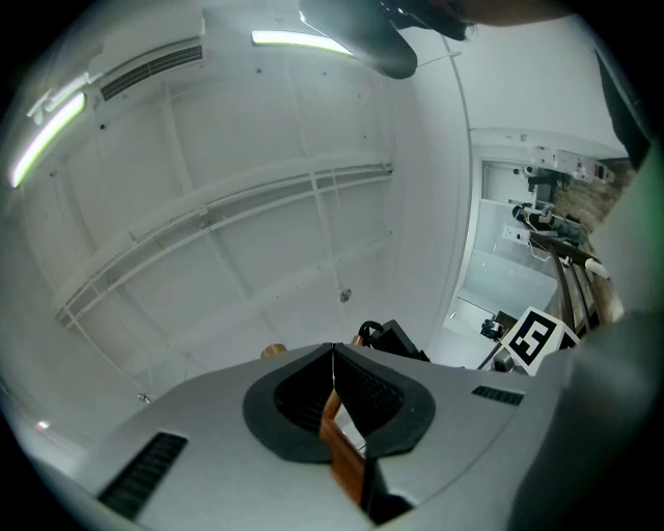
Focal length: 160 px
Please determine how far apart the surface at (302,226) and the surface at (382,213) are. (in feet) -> 5.2 ft
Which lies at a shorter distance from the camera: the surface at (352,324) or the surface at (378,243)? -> The surface at (378,243)
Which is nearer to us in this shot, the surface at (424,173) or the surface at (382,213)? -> The surface at (424,173)
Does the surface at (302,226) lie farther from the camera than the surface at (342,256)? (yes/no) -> No
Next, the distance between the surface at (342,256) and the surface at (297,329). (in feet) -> 4.9 ft
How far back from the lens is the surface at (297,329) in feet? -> 8.5 ft
